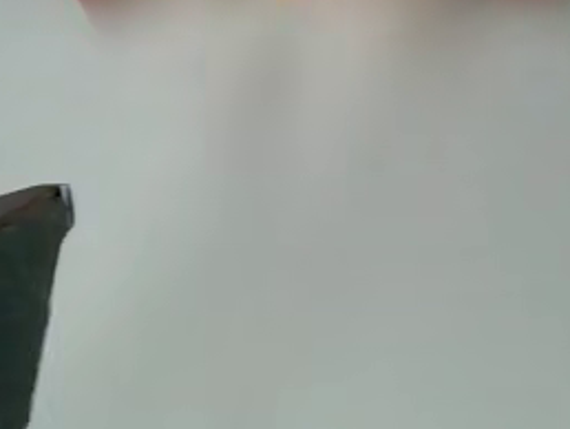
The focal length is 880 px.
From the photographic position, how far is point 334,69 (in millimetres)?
224

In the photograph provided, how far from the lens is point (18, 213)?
9.1cm

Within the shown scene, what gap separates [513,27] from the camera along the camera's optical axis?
0.739 feet

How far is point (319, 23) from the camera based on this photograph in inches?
8.97

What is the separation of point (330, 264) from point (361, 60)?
55mm

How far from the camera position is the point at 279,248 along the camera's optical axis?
20.9cm

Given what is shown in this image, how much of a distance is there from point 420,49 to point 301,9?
1.32 inches

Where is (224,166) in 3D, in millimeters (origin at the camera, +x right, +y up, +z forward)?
(-15, 12, 216)

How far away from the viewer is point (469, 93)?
0.220 m

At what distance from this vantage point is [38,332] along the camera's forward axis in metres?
0.097

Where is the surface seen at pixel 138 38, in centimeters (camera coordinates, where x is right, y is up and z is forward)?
(-3.8, 4.6, 22.6)

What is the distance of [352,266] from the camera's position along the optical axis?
0.205m

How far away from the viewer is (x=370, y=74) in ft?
0.733

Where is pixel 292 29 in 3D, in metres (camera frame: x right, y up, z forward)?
(0.002, 0.049, 0.227)
